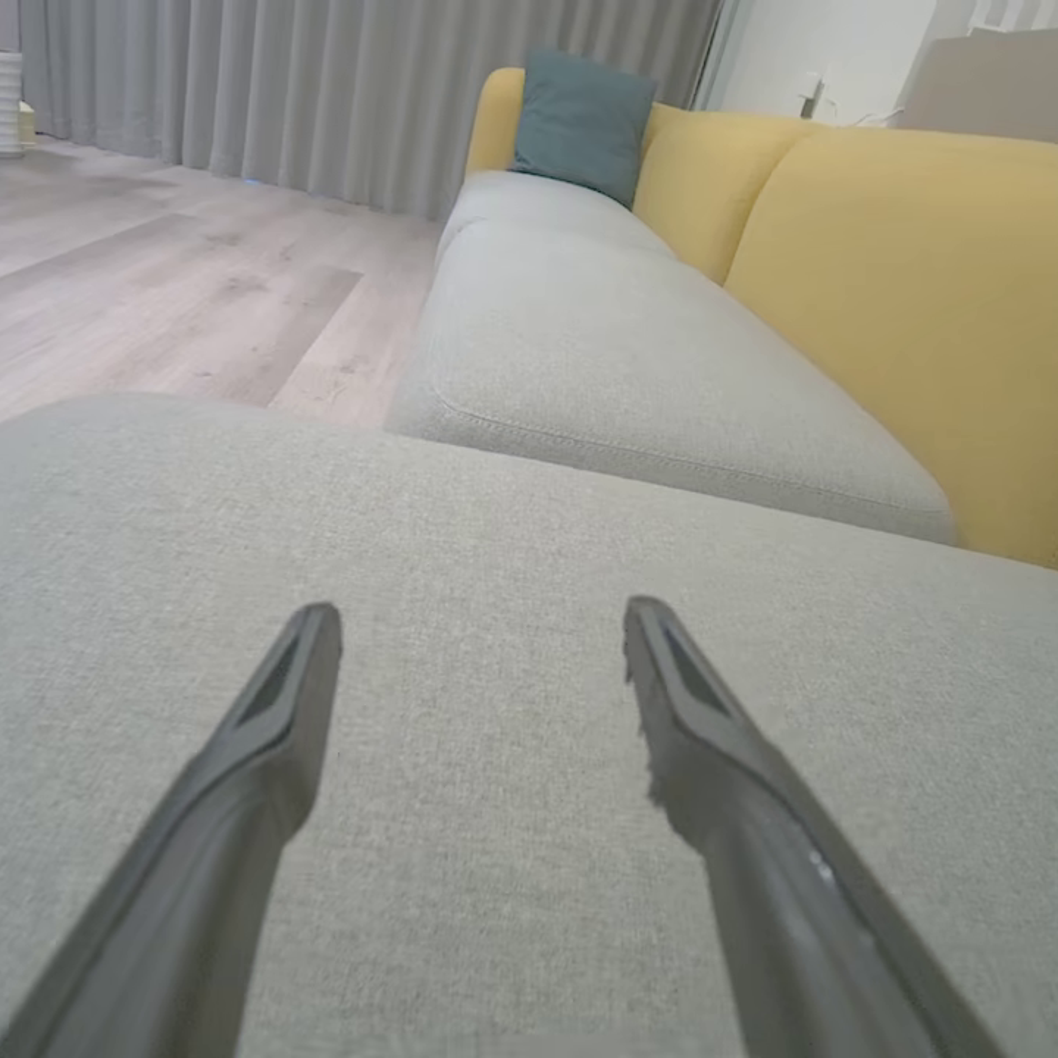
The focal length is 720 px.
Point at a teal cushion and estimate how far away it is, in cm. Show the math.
Pixel: (587, 100)
Edges: (522, 114), (641, 139)
Size in the image = √((641 - 522)² + (139 - 114)²) = 122 px
Real size ≈ 42.6 cm
Distance from the camera = focal length × real size / size in the image = 720 × 42.6 / 122 = 251.4 cm
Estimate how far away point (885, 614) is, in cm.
37.0
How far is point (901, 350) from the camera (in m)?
0.896
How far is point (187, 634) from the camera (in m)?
0.270
